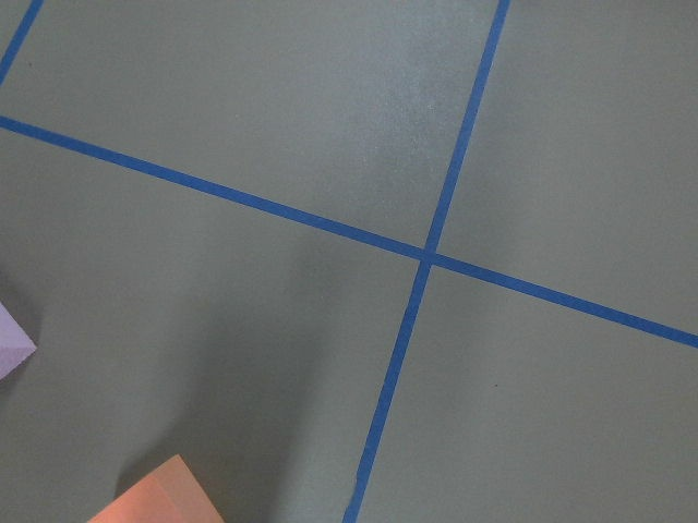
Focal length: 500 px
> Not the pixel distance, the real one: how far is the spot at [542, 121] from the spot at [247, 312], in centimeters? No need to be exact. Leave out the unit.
30
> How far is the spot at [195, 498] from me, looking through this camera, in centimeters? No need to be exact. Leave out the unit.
36
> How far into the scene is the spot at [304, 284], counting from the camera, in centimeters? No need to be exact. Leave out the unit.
41
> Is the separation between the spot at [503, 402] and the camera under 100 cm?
Yes
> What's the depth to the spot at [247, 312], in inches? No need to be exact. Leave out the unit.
16
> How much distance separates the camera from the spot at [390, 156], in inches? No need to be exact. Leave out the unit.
17
